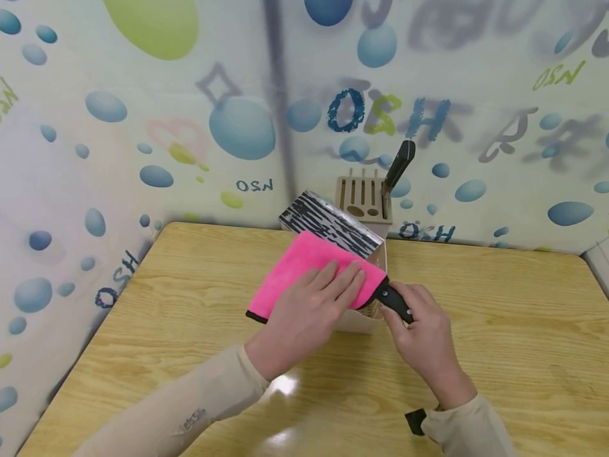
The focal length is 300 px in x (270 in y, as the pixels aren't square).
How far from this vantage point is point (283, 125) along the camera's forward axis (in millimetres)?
516

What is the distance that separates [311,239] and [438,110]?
0.305m

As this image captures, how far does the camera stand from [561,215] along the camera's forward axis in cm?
57.0

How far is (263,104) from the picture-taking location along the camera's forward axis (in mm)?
493

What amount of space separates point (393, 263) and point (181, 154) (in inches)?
20.48

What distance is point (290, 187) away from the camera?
0.642 metres

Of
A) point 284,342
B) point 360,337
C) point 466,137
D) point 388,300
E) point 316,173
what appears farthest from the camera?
point 316,173

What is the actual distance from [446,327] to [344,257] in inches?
6.56

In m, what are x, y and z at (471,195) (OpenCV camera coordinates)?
(0.344, -0.075, 0.613)

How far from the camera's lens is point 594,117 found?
1.485 ft

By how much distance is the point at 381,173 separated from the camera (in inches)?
24.09

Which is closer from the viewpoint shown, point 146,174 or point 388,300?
point 388,300

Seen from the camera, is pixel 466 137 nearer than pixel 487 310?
Yes

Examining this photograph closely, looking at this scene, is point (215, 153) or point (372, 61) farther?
point (215, 153)

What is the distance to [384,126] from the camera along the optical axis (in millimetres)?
531

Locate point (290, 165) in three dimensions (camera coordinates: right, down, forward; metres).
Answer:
(-0.028, -0.138, 0.592)

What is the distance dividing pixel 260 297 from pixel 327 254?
0.384ft

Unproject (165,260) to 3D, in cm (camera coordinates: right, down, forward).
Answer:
(-31.9, 8.2, 70.2)

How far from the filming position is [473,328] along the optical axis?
22.02 inches

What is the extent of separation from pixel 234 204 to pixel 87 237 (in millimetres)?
281

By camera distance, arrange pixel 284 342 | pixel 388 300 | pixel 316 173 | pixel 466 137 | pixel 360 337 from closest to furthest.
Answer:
pixel 284 342 < pixel 388 300 < pixel 466 137 < pixel 360 337 < pixel 316 173

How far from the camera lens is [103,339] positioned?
22.82 inches

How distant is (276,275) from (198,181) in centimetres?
35.4
